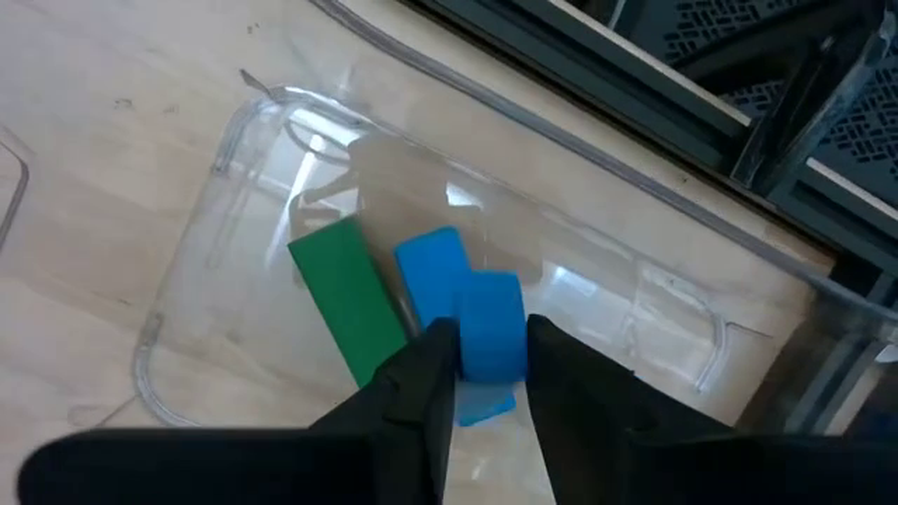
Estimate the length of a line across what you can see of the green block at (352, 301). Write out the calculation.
Physical size ≈ 2.5 cm
Edge pixels: (323, 316), (384, 286)
Size in pixels = √((384 − 323)² + (316 − 286)²) = 68 px
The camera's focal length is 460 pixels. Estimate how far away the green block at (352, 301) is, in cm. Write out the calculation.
Distance from the camera = focal length × physical size / size in pixels = 460 × 2.5 / 68 = 16.9 cm
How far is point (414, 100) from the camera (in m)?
0.17
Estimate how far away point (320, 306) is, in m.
0.16
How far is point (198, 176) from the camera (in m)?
0.17
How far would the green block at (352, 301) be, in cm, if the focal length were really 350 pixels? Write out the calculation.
Distance from the camera = focal length × physical size / size in pixels = 350 × 2.5 / 68 = 12.9 cm
